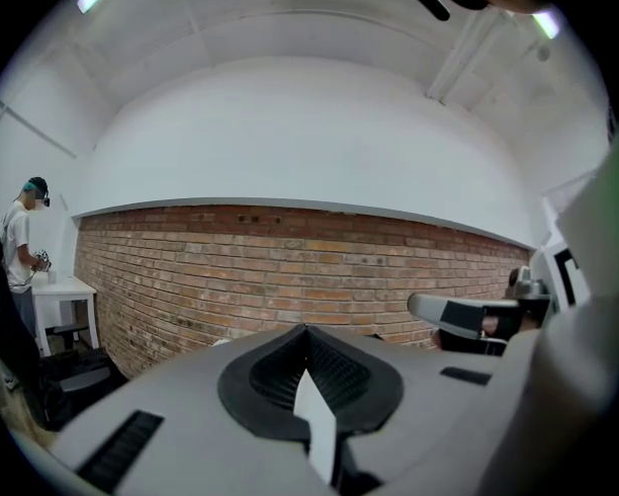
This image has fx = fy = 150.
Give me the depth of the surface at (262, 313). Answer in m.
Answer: 0.682 m
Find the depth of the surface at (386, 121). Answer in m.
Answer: 0.738 m
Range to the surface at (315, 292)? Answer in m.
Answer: 0.714 m
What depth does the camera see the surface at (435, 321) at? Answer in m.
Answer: 0.108 m
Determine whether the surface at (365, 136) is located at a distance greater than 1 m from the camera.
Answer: no
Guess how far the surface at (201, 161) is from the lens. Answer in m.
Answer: 0.645 m
